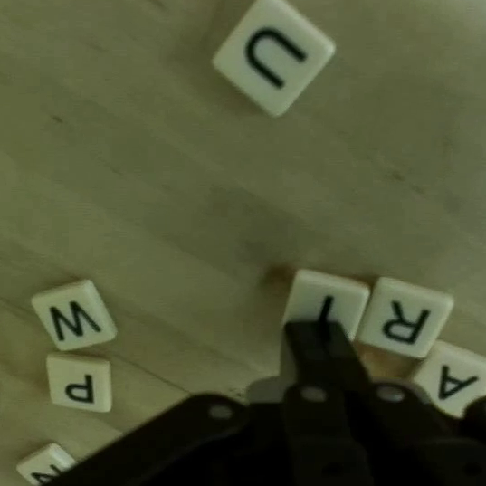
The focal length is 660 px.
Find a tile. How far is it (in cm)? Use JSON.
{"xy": [275, 52], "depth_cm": 13.5}
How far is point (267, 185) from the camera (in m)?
0.156
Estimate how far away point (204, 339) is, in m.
0.185
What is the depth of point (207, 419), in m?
0.116
